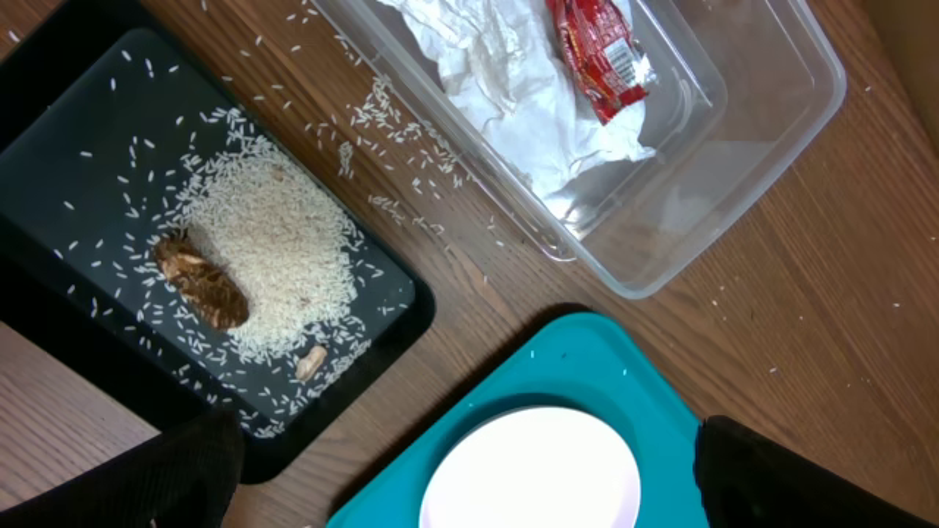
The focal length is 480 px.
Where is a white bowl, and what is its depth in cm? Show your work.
Position in the image: (539, 471)
Edge pixels: (439, 467), (636, 467)
Span in pixels = 636 - 439 = 197 px
True span ≈ 16.6 cm
Depth = focal length * true span / span in pixels = 480 * 16.6 / 197 = 40.4 cm
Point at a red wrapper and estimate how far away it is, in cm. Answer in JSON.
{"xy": [605, 57], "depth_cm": 31.4}
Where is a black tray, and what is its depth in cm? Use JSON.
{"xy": [74, 116], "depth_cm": 28.1}
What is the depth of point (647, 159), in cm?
35.7
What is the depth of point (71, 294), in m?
0.300
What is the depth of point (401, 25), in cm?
30.4
